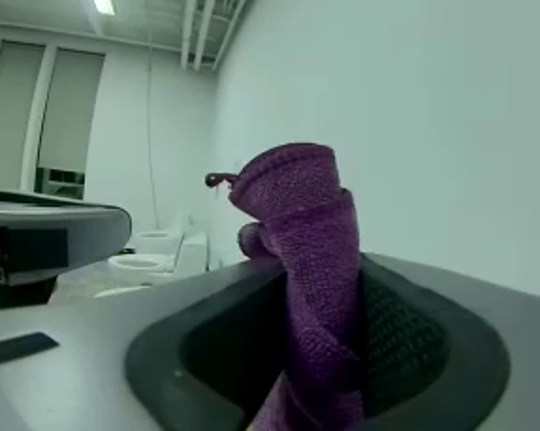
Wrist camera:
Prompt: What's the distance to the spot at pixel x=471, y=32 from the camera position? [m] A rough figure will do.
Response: It's roughly 0.32 metres from the lens.

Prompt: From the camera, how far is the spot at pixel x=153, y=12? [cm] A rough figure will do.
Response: Approximately 262 centimetres.

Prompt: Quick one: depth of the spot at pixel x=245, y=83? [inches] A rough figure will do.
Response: 74 inches or so.

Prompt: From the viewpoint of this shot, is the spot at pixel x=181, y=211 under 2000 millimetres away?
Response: no

